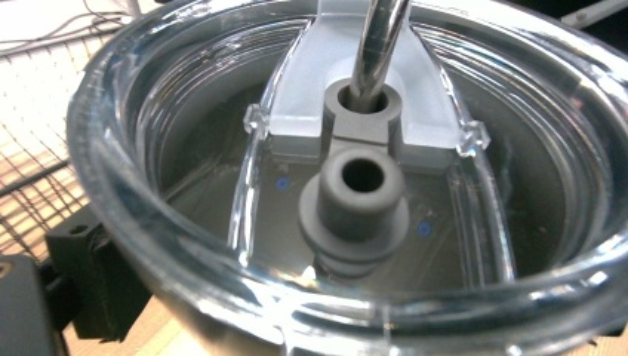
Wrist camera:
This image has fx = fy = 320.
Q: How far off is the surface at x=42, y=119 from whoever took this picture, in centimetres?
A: around 30.2 cm
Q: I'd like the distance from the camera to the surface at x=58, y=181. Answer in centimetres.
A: around 25.4 cm
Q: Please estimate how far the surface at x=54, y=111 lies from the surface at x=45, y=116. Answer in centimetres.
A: around 0.9 cm
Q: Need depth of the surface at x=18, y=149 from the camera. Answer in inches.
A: around 10.8 in
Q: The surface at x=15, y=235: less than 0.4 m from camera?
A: yes
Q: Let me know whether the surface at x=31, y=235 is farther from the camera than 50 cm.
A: no
